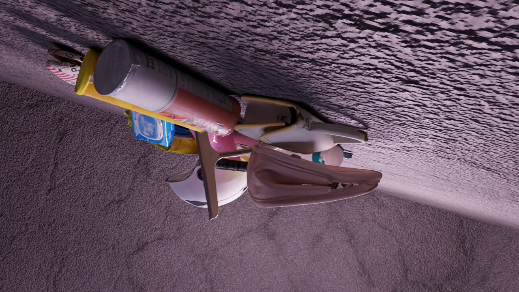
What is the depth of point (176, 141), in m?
1.01
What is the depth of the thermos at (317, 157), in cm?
85.9
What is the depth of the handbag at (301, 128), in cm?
57.6
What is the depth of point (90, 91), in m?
0.57
